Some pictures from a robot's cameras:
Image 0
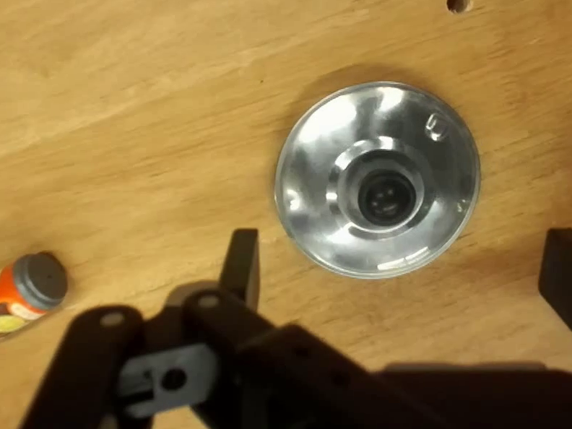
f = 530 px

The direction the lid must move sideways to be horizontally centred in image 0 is left.
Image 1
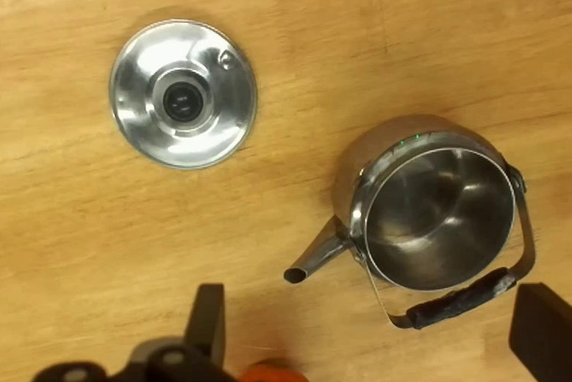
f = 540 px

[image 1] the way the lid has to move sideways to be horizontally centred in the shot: right.
